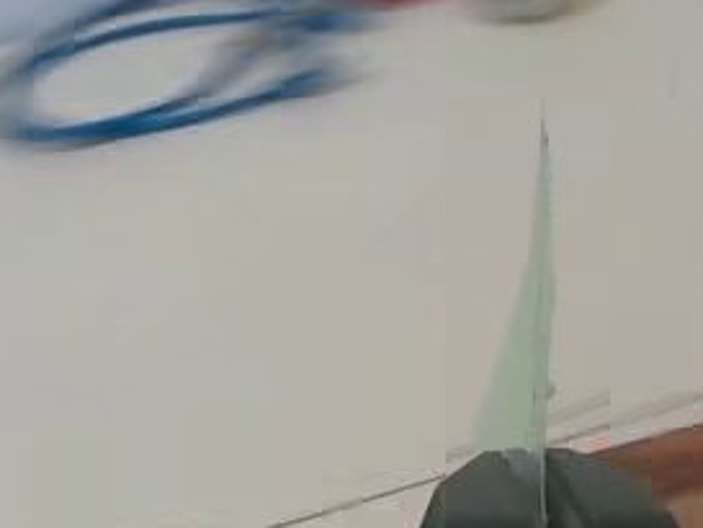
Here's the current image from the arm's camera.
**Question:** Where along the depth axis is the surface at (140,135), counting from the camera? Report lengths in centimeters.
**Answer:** 50.1 centimeters

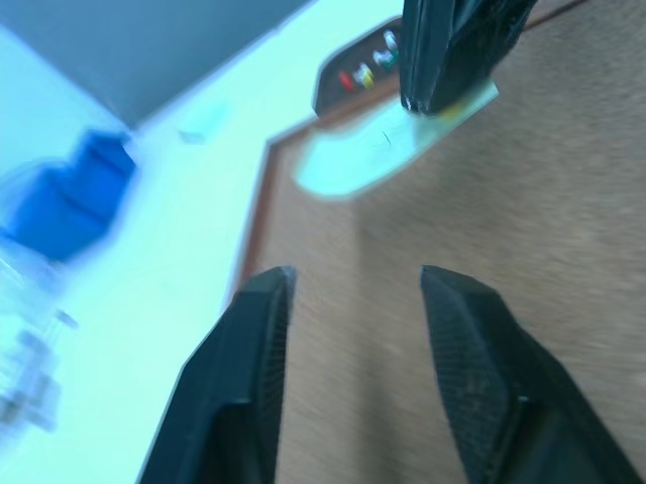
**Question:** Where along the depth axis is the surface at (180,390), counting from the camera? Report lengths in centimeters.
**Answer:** 6.3 centimeters

